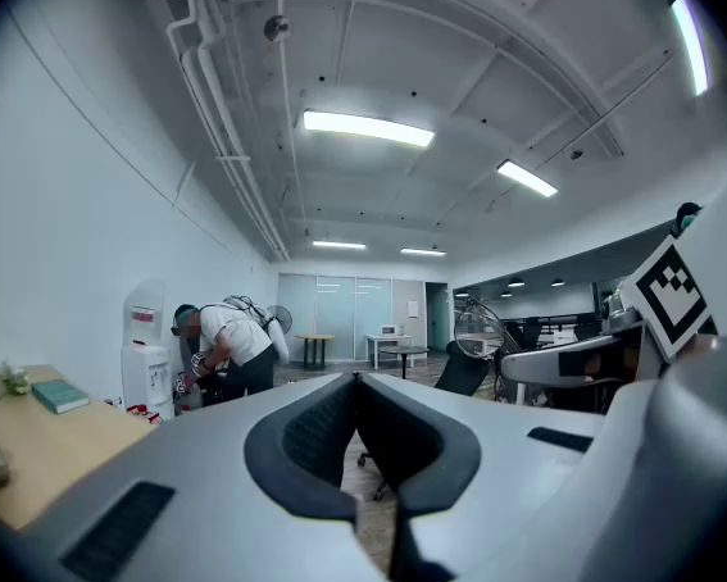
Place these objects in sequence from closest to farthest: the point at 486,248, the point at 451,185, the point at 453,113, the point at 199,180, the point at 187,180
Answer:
the point at 187,180 < the point at 199,180 < the point at 453,113 < the point at 451,185 < the point at 486,248

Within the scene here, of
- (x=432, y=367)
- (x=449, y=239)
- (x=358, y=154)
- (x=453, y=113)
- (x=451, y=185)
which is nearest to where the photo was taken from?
(x=453, y=113)

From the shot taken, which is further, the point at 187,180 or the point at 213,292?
the point at 213,292

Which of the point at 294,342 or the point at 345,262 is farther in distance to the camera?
the point at 345,262

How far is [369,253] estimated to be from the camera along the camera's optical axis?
5.599 metres

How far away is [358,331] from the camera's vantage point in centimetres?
503.2

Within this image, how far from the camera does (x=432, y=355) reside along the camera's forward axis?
5.250 m

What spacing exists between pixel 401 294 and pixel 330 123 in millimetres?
4468

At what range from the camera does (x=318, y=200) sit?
4.206 metres

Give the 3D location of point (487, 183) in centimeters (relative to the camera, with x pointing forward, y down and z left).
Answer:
(346.2, -228.7, -272.8)

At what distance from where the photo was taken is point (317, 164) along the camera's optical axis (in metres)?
3.178

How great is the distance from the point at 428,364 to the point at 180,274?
494.9 centimetres

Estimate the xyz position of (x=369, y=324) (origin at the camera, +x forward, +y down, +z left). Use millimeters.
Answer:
(5112, 904, -172)

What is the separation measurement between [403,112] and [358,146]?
3.199 feet

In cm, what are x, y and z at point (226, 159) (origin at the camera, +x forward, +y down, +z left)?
(165.7, -150.1, 158.1)

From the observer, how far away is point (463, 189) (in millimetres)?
3719

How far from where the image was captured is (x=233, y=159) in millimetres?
1687

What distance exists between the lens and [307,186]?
3.743 metres

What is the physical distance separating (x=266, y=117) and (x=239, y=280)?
2.834 m

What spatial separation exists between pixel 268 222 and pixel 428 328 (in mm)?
4978

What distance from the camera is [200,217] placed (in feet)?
6.386

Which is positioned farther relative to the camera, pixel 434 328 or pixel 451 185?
pixel 434 328

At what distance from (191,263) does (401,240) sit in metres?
5.310
